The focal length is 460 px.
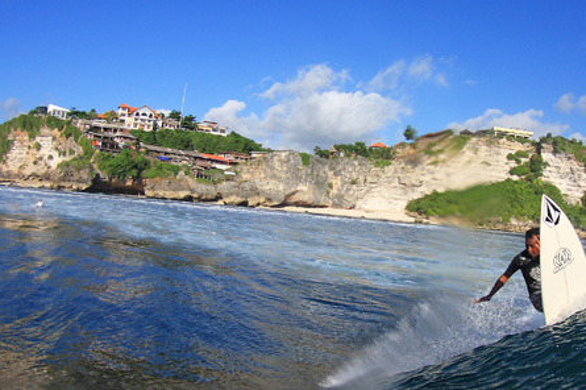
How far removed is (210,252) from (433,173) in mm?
12437

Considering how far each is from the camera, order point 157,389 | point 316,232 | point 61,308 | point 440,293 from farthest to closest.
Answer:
1. point 316,232
2. point 440,293
3. point 61,308
4. point 157,389

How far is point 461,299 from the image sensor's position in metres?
13.3

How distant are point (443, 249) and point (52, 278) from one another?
974 inches

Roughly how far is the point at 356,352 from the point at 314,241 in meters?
21.7

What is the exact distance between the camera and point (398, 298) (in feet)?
42.9

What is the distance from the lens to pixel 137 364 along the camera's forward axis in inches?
267

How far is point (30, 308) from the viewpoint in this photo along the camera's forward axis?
9.25m

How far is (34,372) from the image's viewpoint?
20.4ft

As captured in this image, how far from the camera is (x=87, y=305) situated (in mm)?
9798

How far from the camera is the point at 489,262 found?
2346cm

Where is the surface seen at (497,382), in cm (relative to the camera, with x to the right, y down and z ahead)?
(252, 232, 531)

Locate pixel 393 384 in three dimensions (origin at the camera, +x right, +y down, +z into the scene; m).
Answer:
(1.43, 2.68, 6.28)

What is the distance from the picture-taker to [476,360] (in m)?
6.49

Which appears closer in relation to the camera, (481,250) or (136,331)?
(136,331)

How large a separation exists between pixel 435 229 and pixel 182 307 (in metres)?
48.7

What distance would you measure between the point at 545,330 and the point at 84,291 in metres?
9.45

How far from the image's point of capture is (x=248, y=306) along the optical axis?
35.6ft

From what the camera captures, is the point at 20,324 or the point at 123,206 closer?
the point at 20,324

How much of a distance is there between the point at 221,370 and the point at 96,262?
9.41m

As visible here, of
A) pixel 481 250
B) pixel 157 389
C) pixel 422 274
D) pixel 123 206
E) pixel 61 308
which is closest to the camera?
pixel 157 389

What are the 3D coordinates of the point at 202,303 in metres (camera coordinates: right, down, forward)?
(-1.97, 2.48, 10.71)
